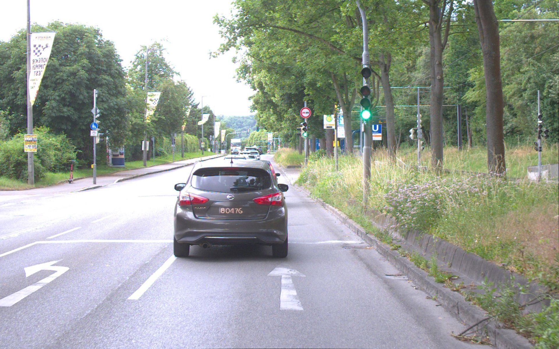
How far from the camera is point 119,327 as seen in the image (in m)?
9.02

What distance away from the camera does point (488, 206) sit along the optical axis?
1342 cm

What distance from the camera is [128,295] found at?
11200mm

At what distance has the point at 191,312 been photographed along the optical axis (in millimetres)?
10196

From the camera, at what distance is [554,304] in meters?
8.00

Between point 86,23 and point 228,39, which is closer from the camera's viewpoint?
point 228,39

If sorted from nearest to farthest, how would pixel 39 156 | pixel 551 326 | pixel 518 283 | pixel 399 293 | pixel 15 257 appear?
pixel 551 326 → pixel 518 283 → pixel 399 293 → pixel 15 257 → pixel 39 156

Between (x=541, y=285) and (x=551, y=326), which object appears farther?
(x=541, y=285)

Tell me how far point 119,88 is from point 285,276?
178 feet

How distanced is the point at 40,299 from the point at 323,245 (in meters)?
8.16

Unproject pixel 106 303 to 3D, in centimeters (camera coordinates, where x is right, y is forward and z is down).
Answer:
(-182, 1061, 140)

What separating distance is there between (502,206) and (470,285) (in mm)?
2230

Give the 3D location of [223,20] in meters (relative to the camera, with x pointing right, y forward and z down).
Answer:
(-1.90, 34.69, -5.20)

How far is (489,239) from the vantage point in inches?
458

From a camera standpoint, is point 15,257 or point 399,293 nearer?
point 399,293

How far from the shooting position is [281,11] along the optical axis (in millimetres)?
34331

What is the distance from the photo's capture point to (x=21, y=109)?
65944mm

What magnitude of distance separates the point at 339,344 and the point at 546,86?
60.8 metres

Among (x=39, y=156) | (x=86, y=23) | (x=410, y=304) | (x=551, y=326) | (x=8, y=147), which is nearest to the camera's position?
(x=551, y=326)

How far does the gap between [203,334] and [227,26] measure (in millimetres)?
26634

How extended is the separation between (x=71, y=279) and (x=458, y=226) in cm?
500

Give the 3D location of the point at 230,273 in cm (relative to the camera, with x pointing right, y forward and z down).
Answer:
(-64, 1369, 140)

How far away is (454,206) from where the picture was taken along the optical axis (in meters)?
14.4
